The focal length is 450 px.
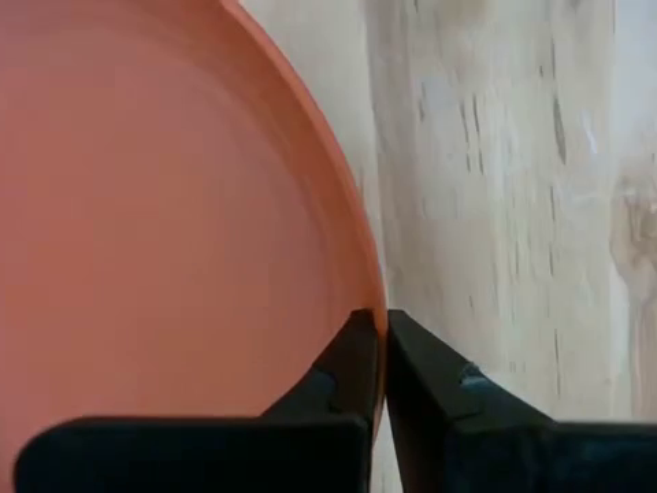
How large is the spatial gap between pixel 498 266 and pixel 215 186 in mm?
115

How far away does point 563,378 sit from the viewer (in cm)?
18.3

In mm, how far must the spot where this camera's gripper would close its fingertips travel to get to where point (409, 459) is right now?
36

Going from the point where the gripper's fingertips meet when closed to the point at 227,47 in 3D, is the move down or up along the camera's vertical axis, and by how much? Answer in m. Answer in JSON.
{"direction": "up", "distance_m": 0.071}

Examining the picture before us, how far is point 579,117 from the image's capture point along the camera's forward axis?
16.6 centimetres

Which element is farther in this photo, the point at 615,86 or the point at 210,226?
the point at 615,86

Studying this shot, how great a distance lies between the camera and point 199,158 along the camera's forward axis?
0.126 metres

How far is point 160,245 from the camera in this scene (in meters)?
0.136

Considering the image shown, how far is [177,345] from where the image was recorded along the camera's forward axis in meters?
0.141

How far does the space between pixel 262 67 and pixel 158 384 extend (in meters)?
0.104

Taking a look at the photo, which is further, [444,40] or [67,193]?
[444,40]

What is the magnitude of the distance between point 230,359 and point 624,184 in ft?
0.526

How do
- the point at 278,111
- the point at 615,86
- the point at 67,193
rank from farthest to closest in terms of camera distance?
the point at 615,86
the point at 67,193
the point at 278,111

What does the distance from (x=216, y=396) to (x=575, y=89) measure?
16.9 cm

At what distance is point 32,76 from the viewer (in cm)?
13.0

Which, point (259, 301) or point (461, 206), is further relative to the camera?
point (461, 206)

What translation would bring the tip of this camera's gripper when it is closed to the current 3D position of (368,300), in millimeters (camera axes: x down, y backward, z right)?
(-5, -10, -2)

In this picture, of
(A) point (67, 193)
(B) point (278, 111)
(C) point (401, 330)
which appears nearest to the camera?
(C) point (401, 330)

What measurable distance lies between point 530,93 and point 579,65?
2.0cm

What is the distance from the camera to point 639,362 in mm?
180

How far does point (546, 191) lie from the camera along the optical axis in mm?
171

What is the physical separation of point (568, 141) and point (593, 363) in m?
0.092

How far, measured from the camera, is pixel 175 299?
0.139 m

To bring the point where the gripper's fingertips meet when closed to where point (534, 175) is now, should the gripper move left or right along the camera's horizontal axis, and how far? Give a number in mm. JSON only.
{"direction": "right", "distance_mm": 68}

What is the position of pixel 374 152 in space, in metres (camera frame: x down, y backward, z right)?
(-0.036, -0.172, 0.018)

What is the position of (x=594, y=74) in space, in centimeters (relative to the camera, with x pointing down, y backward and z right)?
(-6.4, -16.3, 10.0)

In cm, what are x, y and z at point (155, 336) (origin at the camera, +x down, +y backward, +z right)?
(2.9, -14.2, -5.6)
